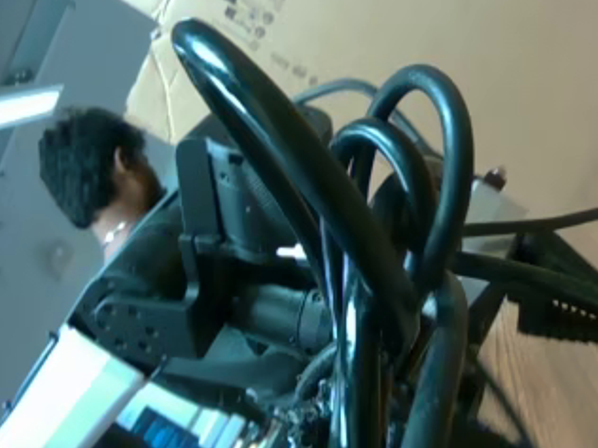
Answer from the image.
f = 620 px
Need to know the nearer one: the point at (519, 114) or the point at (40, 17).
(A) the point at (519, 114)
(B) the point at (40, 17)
(A) the point at (519, 114)

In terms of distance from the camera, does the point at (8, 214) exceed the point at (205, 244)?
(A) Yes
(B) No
(A) Yes

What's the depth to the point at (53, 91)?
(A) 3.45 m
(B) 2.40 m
(A) 3.45 m

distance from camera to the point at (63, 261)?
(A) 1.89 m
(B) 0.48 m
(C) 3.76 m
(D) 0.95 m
(C) 3.76 m

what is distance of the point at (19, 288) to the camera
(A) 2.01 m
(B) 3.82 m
(B) 3.82 m

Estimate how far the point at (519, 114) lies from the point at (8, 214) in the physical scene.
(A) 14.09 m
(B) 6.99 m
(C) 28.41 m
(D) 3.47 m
(D) 3.47 m

